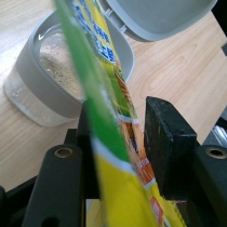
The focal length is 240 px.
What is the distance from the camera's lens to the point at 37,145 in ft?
0.778

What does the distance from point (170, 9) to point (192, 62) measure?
9.75 inches

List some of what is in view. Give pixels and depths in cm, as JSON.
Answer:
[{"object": "container", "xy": [35, 85], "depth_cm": 16.7}, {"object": "lid", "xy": [159, 11], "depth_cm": 18.0}]

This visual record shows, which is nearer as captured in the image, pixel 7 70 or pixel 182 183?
pixel 182 183

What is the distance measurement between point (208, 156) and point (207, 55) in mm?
400

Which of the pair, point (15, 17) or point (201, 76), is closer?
point (15, 17)

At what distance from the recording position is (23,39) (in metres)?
0.249

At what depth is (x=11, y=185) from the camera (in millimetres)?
217

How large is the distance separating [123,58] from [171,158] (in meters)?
0.131

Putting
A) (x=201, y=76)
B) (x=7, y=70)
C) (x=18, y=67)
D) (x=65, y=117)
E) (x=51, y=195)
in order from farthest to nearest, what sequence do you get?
(x=201, y=76), (x=7, y=70), (x=65, y=117), (x=18, y=67), (x=51, y=195)

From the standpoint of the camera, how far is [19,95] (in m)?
0.203

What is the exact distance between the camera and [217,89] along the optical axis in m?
0.429

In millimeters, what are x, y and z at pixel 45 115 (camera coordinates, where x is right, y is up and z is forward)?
(-60, -1, 205)

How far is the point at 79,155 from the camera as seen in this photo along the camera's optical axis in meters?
0.073

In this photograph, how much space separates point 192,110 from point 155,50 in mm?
114

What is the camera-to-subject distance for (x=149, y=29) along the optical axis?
0.640ft

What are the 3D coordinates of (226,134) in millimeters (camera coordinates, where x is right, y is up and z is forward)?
(695, -131, 1481)

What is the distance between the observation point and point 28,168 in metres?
0.229
